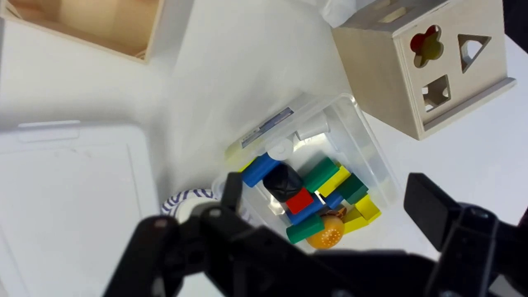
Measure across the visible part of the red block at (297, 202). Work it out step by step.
Real span ≈ 4.2 cm
Endpoints: (289, 209), (309, 193)
Span in pixels = √((309 - 289)² + (209 - 193)²) = 26 px
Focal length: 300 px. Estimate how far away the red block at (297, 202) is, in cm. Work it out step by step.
Depth = focal length × real span / span in pixels = 300 × 4.2 / 26 = 48.5 cm
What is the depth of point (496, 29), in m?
0.338
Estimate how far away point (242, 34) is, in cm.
39.5
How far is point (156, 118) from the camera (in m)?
0.411
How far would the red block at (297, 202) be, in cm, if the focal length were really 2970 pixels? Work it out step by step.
Depth = focal length × real span / span in pixels = 2970 × 4.2 / 26 = 479.8 cm
